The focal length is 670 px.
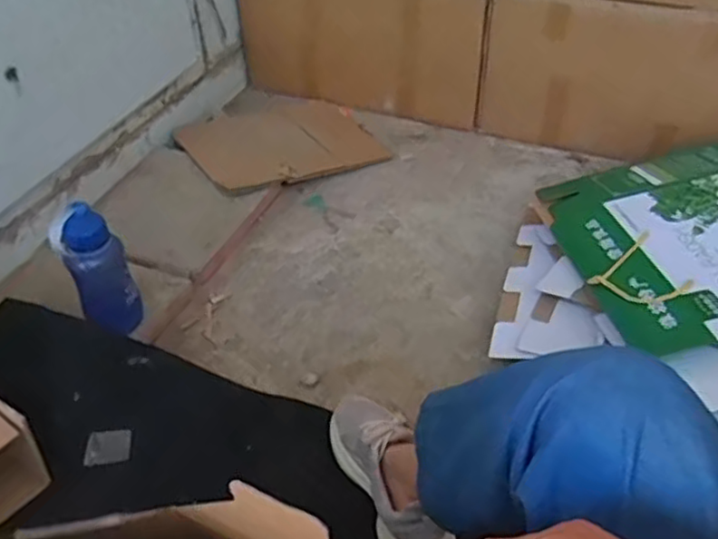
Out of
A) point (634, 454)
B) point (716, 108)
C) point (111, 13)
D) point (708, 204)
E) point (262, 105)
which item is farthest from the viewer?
point (262, 105)

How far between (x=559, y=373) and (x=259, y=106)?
1.236 meters

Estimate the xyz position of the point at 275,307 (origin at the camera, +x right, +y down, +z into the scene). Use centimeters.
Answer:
(-14.1, 6.4, 113.8)

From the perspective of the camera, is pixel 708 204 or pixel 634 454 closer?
pixel 634 454

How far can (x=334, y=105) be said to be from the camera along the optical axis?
1.594m

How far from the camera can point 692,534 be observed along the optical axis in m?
0.408

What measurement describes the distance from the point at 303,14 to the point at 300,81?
162 millimetres

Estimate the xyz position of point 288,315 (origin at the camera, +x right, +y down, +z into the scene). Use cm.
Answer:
(-11.4, 7.5, 109.6)

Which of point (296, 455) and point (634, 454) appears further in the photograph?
point (296, 455)

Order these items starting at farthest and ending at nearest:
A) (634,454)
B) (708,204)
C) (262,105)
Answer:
(262,105), (708,204), (634,454)

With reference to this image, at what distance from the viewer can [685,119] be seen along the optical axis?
1388 millimetres

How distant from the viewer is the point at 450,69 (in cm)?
146.2

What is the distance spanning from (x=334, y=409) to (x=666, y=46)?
0.938 m

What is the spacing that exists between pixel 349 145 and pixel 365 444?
78.4cm

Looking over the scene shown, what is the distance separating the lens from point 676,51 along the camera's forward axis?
1283mm

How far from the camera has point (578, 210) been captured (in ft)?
3.555

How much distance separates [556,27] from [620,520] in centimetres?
105.7

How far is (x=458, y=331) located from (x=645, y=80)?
68.0cm

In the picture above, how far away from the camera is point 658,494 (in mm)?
421

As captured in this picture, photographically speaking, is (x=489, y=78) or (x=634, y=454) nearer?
(x=634, y=454)

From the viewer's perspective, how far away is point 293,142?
4.756ft

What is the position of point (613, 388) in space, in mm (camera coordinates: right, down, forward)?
(171, 80, 448)

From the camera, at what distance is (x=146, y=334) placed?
3.494ft
